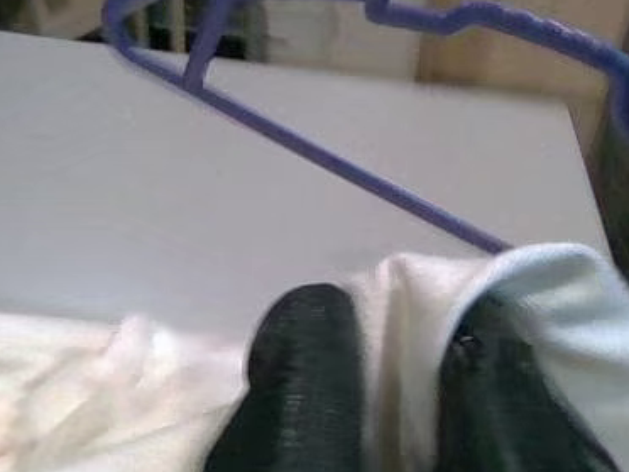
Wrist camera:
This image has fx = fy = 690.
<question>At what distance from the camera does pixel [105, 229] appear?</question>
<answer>40.9 cm.</answer>
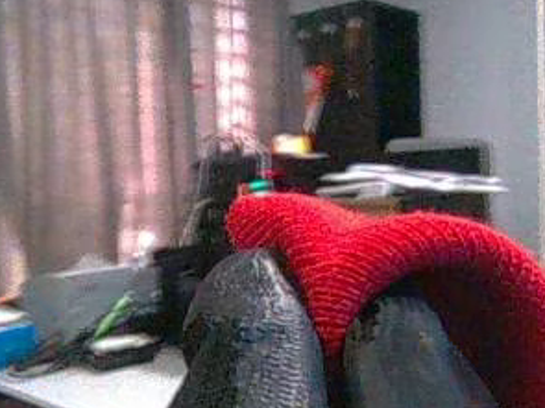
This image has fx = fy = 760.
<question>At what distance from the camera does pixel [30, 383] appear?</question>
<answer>132.8 cm.</answer>
